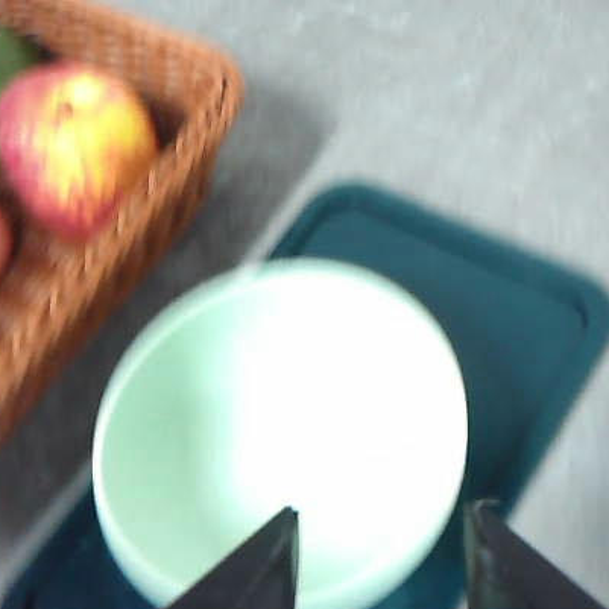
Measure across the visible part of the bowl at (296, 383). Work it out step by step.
Physical size ≈ 13.0 cm
Edge pixels: (100, 404), (460, 476)
Size in pixels = √((460 − 100)² + (476 − 404)²) = 367 px
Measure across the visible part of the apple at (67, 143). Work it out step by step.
Physical size ≈ 6.9 cm
Edge pixels: (18, 193), (127, 84)
Size in pixels = √((127 − 18)² + (193 − 84)²) = 154 px
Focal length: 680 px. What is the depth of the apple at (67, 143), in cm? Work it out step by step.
Depth = focal length × physical size / size in pixels = 680 × 6.9 / 154 = 30.5 cm
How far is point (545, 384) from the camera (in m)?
0.293
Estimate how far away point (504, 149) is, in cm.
35.0
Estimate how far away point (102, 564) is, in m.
0.285
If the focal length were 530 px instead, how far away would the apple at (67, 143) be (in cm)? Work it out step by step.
Depth = focal length × physical size / size in pixels = 530 × 6.9 / 154 = 23.7 cm
